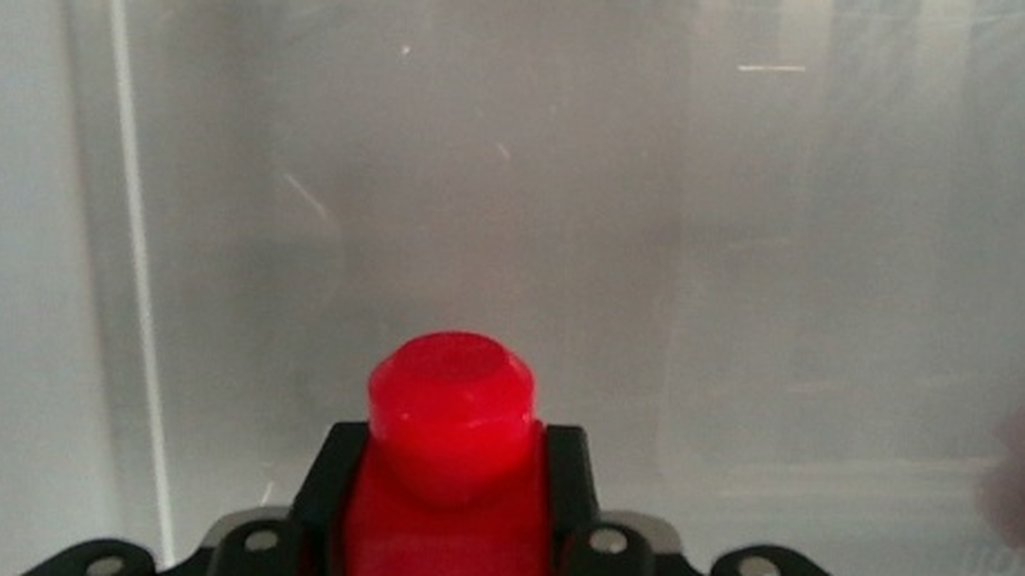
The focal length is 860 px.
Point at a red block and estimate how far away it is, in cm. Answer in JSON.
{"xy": [448, 519], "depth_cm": 12.7}
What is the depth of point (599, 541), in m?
0.117
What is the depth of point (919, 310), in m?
0.214
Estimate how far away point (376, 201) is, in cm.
20.3
